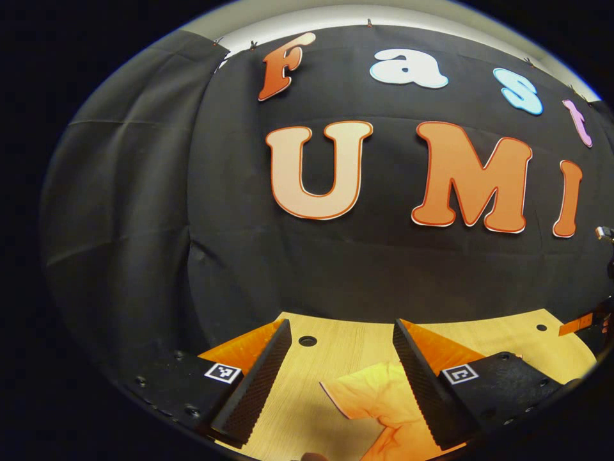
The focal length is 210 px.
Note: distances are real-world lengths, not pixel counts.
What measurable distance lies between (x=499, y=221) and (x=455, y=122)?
31.7cm

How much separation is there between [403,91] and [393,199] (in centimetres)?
35.6

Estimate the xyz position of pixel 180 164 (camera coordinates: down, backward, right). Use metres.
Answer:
(-0.248, -0.566, -0.439)

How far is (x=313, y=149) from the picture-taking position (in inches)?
21.48

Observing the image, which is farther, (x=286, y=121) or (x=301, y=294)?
(x=301, y=294)

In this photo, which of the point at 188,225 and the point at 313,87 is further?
the point at 188,225

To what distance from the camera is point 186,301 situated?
0.590 m

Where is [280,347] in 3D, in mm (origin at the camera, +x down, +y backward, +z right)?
(90, -119, -22)

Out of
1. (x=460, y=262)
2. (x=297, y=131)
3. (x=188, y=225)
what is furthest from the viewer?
(x=188, y=225)

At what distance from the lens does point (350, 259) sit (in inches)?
22.64

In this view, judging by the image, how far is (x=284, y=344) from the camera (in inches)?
4.99

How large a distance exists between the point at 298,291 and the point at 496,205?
0.675 metres

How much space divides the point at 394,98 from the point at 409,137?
13.9cm

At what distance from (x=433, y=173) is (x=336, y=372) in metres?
0.611

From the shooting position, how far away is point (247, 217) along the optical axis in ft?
2.147

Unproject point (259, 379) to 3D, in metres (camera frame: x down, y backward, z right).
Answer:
(0.086, -0.077, -0.029)

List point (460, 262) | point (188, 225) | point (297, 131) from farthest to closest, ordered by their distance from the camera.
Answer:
point (188, 225) → point (297, 131) → point (460, 262)

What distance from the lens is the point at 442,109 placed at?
0.346 metres

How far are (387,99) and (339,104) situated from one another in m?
0.138

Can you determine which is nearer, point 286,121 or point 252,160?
point 286,121

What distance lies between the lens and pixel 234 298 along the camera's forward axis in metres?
0.661

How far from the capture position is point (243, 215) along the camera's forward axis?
0.650m

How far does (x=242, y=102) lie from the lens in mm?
583
